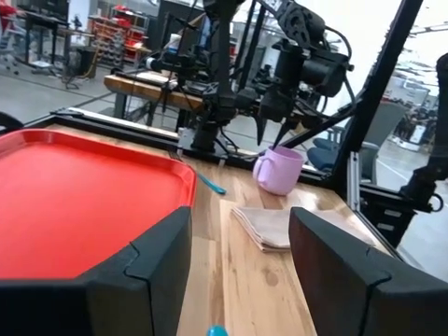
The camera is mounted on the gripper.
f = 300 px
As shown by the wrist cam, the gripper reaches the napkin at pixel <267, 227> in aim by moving down.
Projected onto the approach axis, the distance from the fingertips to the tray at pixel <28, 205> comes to 26.0cm.
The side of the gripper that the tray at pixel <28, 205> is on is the left.
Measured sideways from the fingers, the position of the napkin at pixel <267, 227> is 7.1cm right.
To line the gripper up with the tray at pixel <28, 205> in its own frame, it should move 26.1cm left and 12.3cm down.
